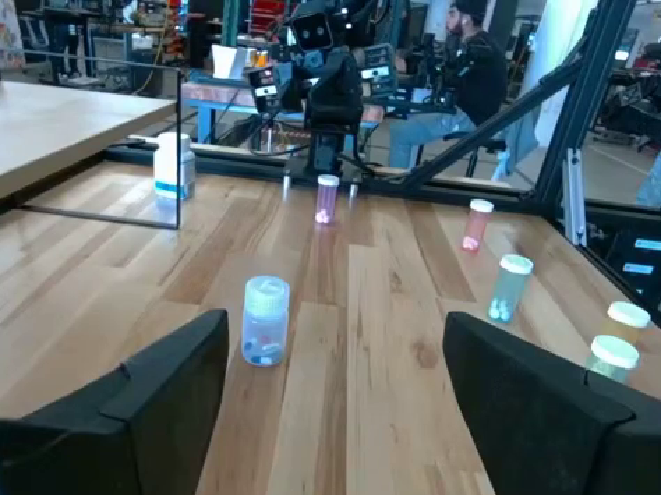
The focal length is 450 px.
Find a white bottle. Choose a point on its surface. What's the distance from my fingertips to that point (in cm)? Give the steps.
Where the fingertips would meet: at (346, 334), depth ~ 11.0 cm
White bottle: at (265, 313), depth ~ 31.6 cm
Ahead = object depth - fingertip depth = 31.6 - 11.0 = 20.6 cm
Right of the fingertips ~ -3.7 cm
Down from the fingertips ~ 2.1 cm
Total distance = sqrt(ahead**2 + right**2 + down**2) = sqrt(20.6**2 + (-3.7)**2 + 2.1**2) = 21.0 cm
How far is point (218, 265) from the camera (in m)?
0.470
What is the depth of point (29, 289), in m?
0.395
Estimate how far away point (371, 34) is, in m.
0.555
